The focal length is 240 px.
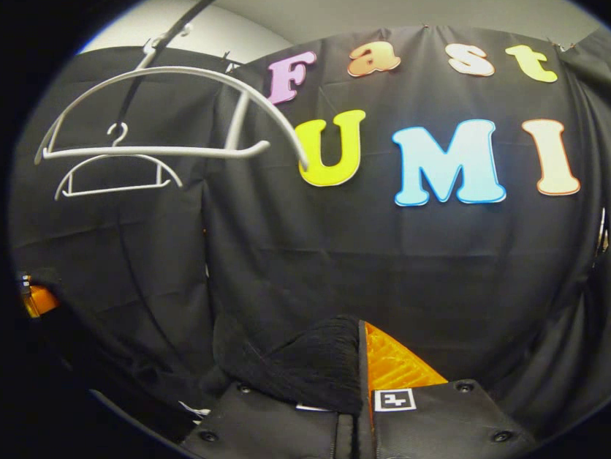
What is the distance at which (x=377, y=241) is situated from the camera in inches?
26.87

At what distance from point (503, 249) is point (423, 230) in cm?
25.6

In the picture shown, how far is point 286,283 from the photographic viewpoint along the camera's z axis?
0.843 metres

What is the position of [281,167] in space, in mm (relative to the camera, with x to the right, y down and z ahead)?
(-101, -268, 874)

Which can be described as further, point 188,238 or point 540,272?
point 188,238

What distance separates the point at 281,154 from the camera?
34.47 inches

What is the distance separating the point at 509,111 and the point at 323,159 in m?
0.683

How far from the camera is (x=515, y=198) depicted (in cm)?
45.9

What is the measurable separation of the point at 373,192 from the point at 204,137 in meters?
0.909

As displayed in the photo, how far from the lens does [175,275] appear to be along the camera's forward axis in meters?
0.869

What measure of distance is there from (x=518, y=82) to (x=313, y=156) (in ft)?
2.778

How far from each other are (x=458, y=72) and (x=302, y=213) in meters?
0.825

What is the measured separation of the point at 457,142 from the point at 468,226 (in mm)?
294

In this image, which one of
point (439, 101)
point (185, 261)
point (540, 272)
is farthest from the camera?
point (185, 261)

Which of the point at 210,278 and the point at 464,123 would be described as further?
the point at 210,278

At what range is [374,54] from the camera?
68.4 cm

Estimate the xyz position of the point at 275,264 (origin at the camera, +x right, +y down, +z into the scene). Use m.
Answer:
(-0.117, 0.148, 0.871)

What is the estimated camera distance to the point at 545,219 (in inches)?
15.91

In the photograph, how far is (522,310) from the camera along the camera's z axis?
445mm

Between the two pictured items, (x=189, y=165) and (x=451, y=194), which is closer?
(x=451, y=194)

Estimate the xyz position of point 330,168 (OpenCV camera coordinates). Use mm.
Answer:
(81, -238, 774)

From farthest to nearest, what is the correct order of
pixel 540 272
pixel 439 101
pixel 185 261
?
1. pixel 185 261
2. pixel 439 101
3. pixel 540 272

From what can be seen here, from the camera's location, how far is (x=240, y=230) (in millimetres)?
964
